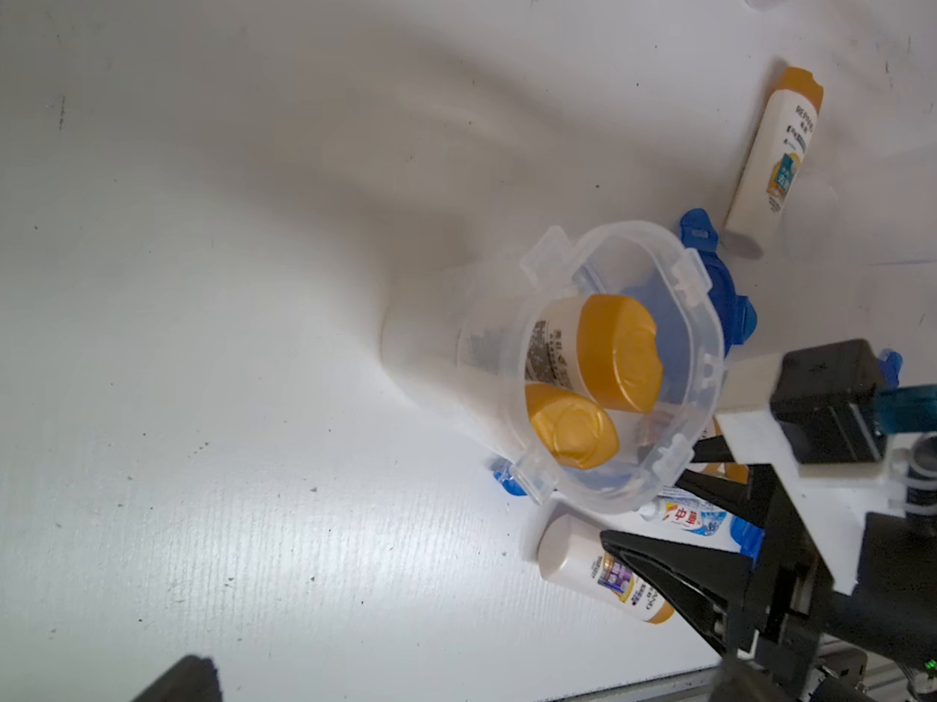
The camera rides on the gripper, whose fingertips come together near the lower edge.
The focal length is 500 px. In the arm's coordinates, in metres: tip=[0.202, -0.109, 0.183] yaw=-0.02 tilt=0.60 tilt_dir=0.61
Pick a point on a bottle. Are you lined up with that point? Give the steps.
Bottle: at (792, 109)
Where the gripper would land, going straight down: (293, 469)
Error right in the picture ≈ 0.320 m
Error up in the picture ≈ 0.196 m
Picture right, in the arm's axes = (cos(yaw), sin(yaw)) = (cos(-0.02), sin(-0.02)) = (1.000, -0.020)
Picture up, in the arm's axes = (-sin(yaw), cos(yaw)) = (0.020, 1.000)
Move = error right × picture right + error up × picture up = 0.320 × (1.000, -0.020) + 0.196 × (0.020, 1.000) = (0.324, 0.190) m
Goal = tip + move = (0.202, -0.109) + (0.324, 0.190) = (0.526, 0.081) m
Length of the move = √(0.324² + 0.190²) = 0.376 m
Lined up (within 0.02 m)? 0.376 ≥ 0.02, so no
